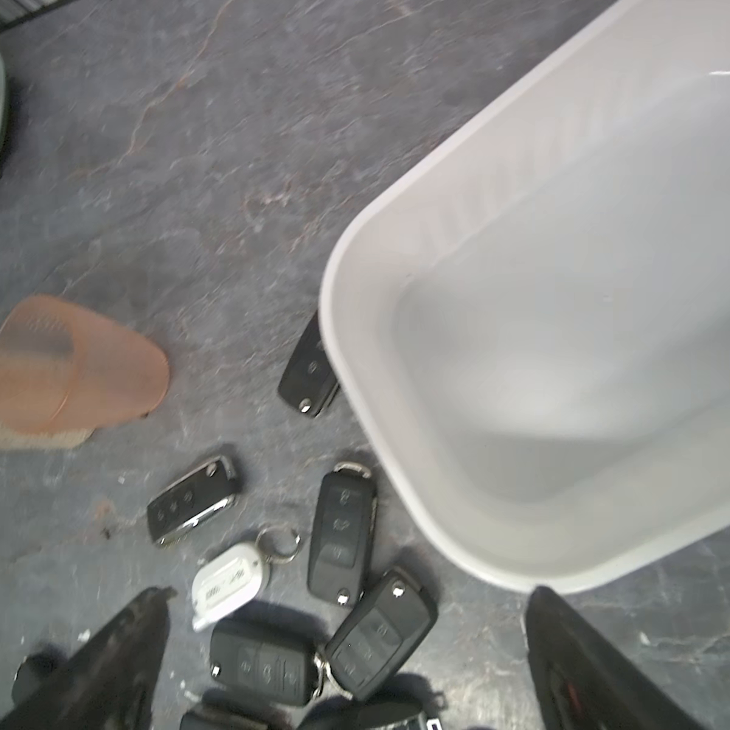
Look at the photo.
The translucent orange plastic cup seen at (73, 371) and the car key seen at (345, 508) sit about 0.160 metres from each other.
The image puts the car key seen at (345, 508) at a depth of 0.222 metres.
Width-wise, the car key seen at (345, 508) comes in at 0.034 metres.
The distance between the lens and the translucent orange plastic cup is 0.217 metres.
